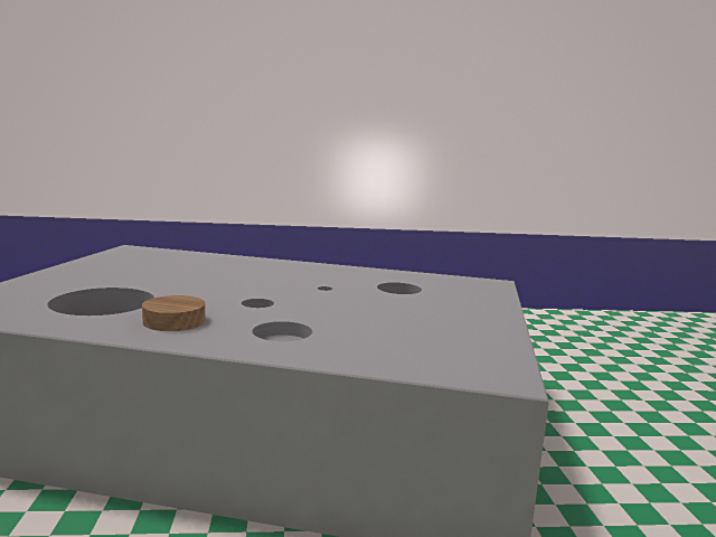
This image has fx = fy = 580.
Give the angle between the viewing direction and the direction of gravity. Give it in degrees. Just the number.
77
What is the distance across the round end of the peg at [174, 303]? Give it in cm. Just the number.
2.1
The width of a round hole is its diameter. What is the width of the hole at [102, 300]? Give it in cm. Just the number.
3.8
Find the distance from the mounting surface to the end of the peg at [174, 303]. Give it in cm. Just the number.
0.6
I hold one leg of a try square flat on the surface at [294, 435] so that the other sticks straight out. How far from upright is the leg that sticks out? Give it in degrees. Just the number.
90
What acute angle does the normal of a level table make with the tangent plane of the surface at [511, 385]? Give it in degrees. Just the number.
90
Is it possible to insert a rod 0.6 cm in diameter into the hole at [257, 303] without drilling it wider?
yes
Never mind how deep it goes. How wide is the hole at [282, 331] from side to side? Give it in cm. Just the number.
2.1
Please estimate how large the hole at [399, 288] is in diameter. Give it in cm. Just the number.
2.1
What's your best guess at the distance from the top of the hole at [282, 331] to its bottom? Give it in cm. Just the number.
0.5
